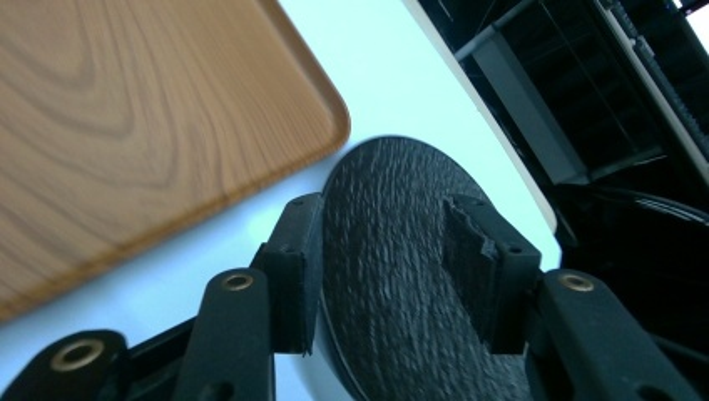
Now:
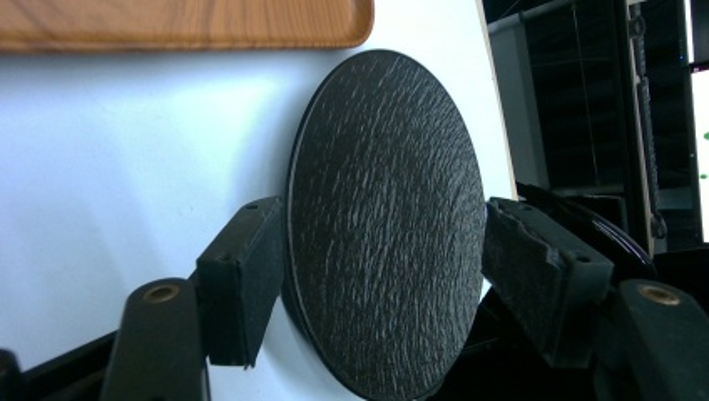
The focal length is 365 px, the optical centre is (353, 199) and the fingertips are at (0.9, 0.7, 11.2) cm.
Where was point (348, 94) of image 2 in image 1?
[347, 190]
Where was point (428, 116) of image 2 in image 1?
[426, 174]
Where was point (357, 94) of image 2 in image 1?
[354, 186]
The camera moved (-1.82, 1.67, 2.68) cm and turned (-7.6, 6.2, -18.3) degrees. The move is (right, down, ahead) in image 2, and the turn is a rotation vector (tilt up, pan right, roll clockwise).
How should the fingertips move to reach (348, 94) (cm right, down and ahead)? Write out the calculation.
Same point in image 1: (347, 190)
Lens distortion: small
Corrected for the turn = (347, 190) rotated by (7.6, -6.2, 18.3) degrees = (319, 134)
Parallax in y = 134 - 94 = 40 px
Pixels from centre = 134 - 199 = -65 px
Depth = (focal length * move down - pixels from centre * move ahead) / parallax = (365 * 1.67 - (-65) * 2.68) / 40 = (609.55 - (-174.2)) / 40 = 783.75 / 40 = 19.6 cm
Right of the camera = (x - centre x) * depth / focal length = (348 - 353) * 19.6 / 365 = -0.3 cm
Down from the camera = (y - centre y) * depth / focal length = (94 - 199) * 19.6 / 365 = -5.6 cm
From the fingertips = (right, down, depth) - fingertips = (-0.3, -5.6, 19.6) - (0.9, 0.7, 11.2) = (-1.2, -6.3, 8.4) cm
If I closed now, would that point be between the fingertips? no
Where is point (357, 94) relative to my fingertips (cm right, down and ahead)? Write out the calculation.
Same point in image 1: (354, 186)
Lens distortion: small
Corrected for the turn = (354, 186) rotated by (7.6, -6.2, 18.3) degrees = (327, 132)
Parallax in y = 132 - 94 = 38 px
Pixels from centre = 132 - 199 = -67 px
Depth = (focal length * move down - pixels from centre * move ahead) / parallax = (365 * 1.67 - (-67) * 2.68) / 38 = (609.55 - (-179.56)) / 38 = 789.11 / 38 = 20.8 cm
Right of the camera = (x - centre x) * depth / focal length = (357 - 353) * 20.8 / 365 = 0.2 cm
Down from the camera = (y - centre y) * depth / focal length = (94 - 199) * 20.8 / 365 = -6.0 cm
From the fingertips = (right, down, depth) - fingertips = (0.2, -6.0, 20.8) - (0.9, 0.7, 11.2) = (-0.7, -6.7, 9.6) cm
If I closed now, would that point be between the fingertips? no
